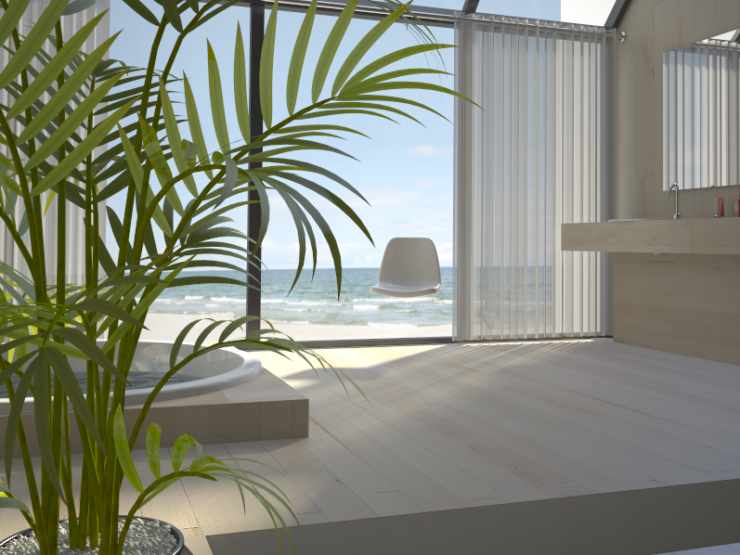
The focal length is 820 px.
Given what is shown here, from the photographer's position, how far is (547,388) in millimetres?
3685

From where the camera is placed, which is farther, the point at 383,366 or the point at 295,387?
the point at 383,366

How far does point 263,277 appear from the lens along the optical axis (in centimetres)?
1518

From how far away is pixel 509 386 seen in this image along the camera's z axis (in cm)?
372

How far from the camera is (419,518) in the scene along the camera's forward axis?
1.98 metres

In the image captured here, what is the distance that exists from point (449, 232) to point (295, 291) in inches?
122

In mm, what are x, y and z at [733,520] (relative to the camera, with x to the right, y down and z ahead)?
(987, 657, 2287)

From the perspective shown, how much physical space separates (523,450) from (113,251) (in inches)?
505

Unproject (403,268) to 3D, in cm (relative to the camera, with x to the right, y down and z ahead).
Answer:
(20, -5, 484)

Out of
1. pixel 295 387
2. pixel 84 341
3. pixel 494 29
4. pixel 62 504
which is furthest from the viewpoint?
pixel 494 29

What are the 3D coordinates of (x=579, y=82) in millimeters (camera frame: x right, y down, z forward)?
(1396, -1300, 5392)

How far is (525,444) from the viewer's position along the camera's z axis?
266 centimetres

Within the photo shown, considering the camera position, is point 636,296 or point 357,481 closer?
point 357,481

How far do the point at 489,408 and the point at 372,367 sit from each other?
3.64 feet

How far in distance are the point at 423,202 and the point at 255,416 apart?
13.0 m

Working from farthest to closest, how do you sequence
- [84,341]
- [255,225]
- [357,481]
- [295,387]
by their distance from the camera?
[255,225], [295,387], [357,481], [84,341]

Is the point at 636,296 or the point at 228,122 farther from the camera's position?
the point at 228,122

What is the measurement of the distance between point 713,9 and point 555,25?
99 centimetres

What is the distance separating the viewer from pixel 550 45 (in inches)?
210

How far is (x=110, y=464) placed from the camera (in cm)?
104

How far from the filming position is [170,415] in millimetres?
2575

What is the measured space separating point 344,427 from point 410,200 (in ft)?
42.0

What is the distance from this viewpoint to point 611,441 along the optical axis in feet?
8.90
